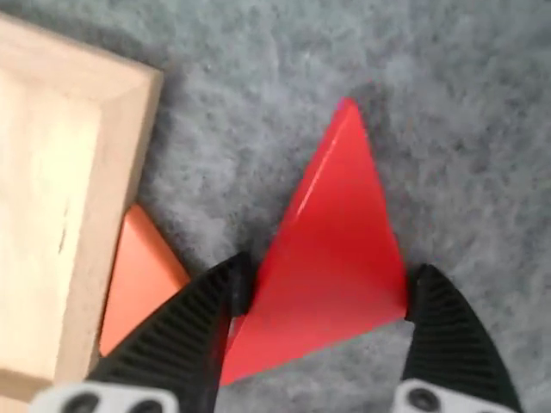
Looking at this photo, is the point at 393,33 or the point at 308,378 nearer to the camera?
the point at 393,33

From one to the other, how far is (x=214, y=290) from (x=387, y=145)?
0.06 m

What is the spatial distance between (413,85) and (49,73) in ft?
0.29

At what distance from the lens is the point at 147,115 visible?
96 mm

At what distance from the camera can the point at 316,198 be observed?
99 mm

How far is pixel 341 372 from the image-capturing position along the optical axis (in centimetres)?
13.8

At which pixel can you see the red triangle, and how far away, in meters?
[340, 241], 0.105 meters

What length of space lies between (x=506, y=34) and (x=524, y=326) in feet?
0.30

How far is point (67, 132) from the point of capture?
102mm

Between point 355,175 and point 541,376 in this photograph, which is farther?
point 541,376

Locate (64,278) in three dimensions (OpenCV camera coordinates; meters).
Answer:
(-0.063, 0.023, 0.119)

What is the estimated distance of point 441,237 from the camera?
4.61 inches

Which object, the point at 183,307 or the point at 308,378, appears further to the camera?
the point at 308,378

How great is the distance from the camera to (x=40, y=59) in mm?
89

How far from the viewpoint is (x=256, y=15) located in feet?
0.31

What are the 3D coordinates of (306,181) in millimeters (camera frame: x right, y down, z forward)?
(9, -5, 101)

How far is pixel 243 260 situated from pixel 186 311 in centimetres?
2.3

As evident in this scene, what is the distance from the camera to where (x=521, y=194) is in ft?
0.37
